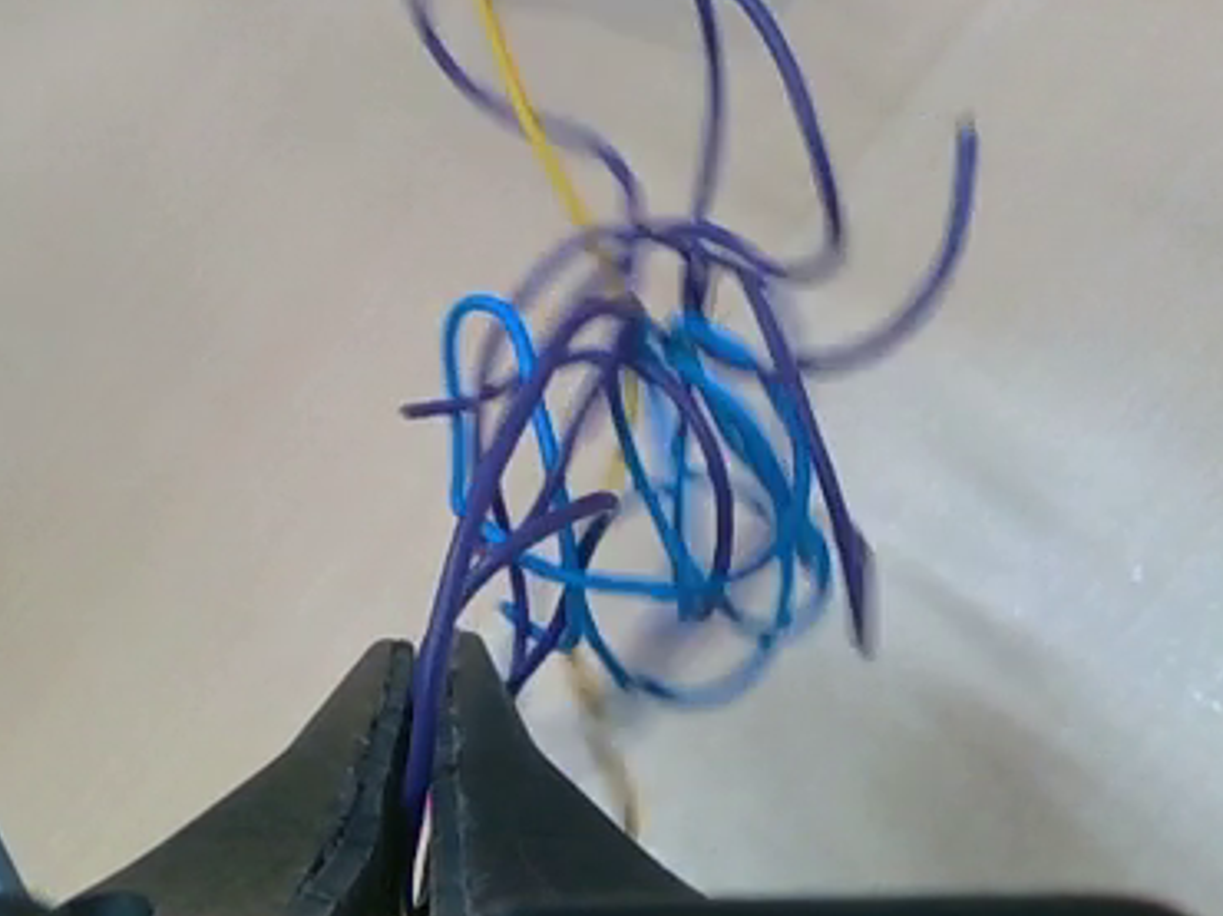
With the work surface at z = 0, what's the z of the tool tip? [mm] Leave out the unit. 96
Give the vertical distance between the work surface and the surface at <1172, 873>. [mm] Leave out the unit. 0
